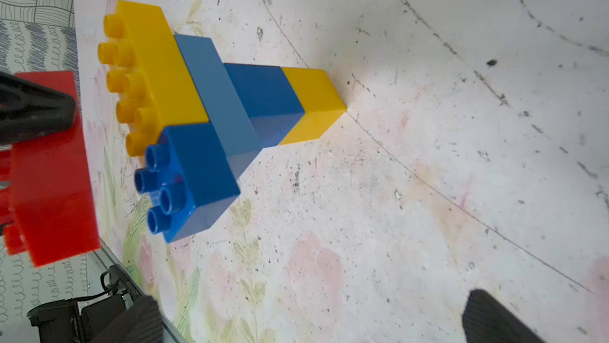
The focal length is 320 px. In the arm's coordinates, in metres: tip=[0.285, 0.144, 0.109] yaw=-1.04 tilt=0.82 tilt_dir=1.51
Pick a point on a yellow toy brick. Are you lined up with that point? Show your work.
Yellow toy brick: at (150, 79)
Spot straight below the gripper: (435, 225)
Offset right in the picture ≈ -0.071 m
Offset up in the picture ≈ 0.067 m
Picture right, in the arm's axes = (cos(yaw), sin(yaw)) = (cos(-1.04), sin(-1.04)) = (0.506, -0.862)
Picture up, in the arm's axes = (-sin(yaw), cos(yaw)) = (0.862, 0.506)
Move = offset right * picture right + offset up * picture up = -0.071 * (0.506, -0.862) + 0.067 * (0.862, 0.506) = (0.022, 0.095) m
Goal = tip + move = (0.285, 0.144) + (0.022, 0.095) = (0.307, 0.239) m
Distance to move = sqrt(0.022^2 + 0.095^2) = 0.098 m
Lined up (within 0.02 m)? 0.098 >= 0.02, so no
